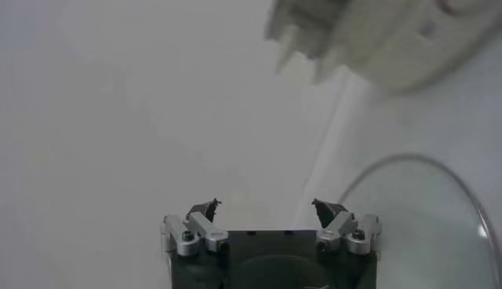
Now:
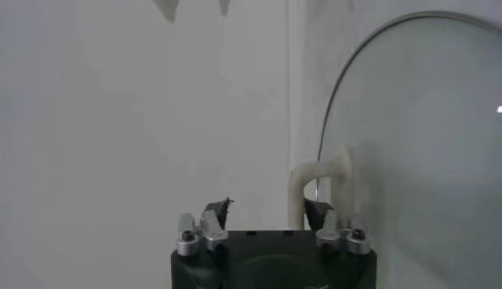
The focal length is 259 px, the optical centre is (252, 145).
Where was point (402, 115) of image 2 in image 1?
[412, 213]
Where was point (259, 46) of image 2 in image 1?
[313, 95]
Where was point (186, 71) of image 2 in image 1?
[248, 91]
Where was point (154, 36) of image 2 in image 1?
[235, 54]
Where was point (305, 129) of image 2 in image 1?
[328, 179]
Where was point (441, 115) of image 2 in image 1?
[436, 226]
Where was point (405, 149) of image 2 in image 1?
[407, 235]
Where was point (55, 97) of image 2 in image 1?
[138, 70]
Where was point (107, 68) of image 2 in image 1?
[188, 64]
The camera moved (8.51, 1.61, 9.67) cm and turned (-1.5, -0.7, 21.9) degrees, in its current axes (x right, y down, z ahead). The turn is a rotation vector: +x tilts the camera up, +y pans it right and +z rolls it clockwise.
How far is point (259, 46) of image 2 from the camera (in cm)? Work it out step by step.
Same point in image 1: (313, 95)
Lens distortion: small
Without the rotation = (313, 95) rotated by (1.5, 0.7, -21.9) degrees = (292, 68)
Shift in x = 292 - 259 = 33 px
Pixels from centre = 292 - 252 = 40 px
Depth = (focal length * move right - pixels from centre * move ahead) / shift = (259 * 8.51 - 40 * 9.67) / 33 = (2204.09 - 386.8) / 33 = 1817.29 / 33 = 55.1 cm
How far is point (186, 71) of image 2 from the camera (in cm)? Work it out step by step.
Same point in image 1: (248, 91)
Lens distortion: small
Without the rotation = (248, 91) rotated by (1.5, 0.7, -21.9) degrees = (230, 89)
Shift in x = 230 - 186 = 44 px
Pixels from centre = 230 - 252 = -22 px
Depth = (focal length * move right - pixels from centre * move ahead) / shift = (259 * 8.51 - (-22) * 9.67) / 44 = (2204.09 - (-212.74)) / 44 = 2416.83 / 44 = 54.9 cm
